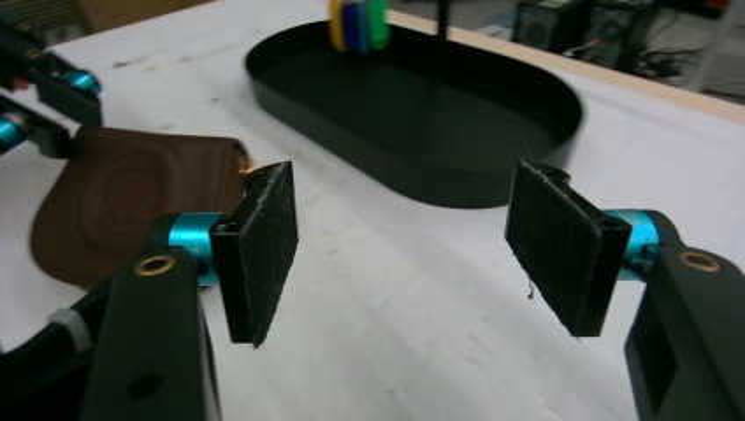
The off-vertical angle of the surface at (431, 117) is 89 deg.
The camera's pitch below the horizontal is 44 deg.
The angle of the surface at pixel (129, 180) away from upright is 66 deg.
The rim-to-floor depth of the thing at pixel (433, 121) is 28mm.
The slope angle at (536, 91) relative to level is 81 deg.
